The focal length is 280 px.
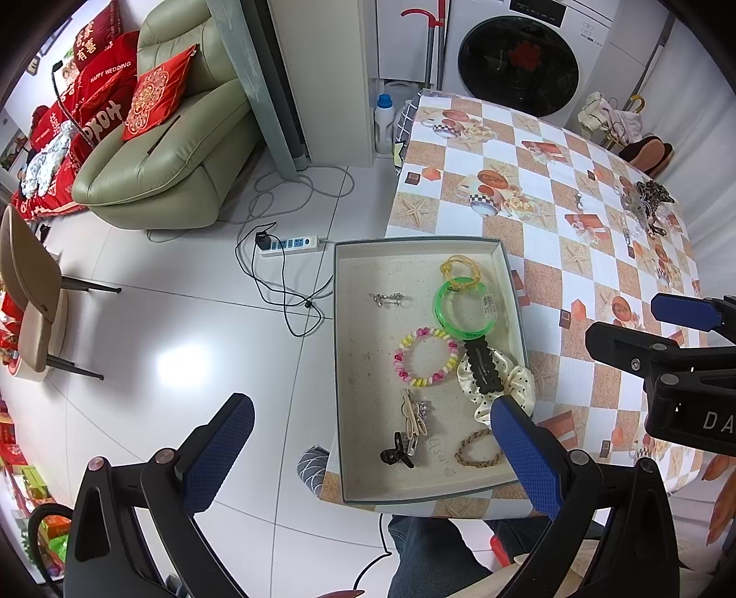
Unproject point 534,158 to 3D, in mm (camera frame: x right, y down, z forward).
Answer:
(306, -293, 410)

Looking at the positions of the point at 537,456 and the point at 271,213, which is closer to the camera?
the point at 537,456

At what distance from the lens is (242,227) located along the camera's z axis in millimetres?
1042

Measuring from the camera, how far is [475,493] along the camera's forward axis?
0.268 metres

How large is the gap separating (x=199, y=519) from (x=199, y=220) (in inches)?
44.70

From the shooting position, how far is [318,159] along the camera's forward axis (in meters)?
1.078

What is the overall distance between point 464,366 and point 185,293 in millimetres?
1102

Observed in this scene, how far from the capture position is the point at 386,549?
71.4cm

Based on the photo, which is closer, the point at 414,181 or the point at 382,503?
the point at 382,503

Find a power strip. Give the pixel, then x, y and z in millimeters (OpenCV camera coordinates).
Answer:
(289, 243), at (-296, -256, 975)

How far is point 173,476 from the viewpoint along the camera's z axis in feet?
0.185

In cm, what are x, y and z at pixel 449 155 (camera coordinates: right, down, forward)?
(13.0, -26.6, 41.1)

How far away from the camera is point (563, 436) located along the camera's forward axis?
0.284 m

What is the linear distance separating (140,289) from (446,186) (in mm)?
1336

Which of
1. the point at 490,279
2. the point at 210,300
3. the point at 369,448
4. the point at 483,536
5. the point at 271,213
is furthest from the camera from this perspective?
the point at 271,213

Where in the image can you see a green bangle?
[465, 309]

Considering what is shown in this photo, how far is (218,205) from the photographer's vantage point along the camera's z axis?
0.844 meters

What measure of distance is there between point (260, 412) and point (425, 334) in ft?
2.457

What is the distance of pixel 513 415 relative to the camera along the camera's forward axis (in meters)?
0.090

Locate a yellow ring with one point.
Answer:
(461,268)

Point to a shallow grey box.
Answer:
[342,349]

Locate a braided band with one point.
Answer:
(478, 449)

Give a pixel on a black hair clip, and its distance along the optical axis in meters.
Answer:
(481, 364), 0.293 meters
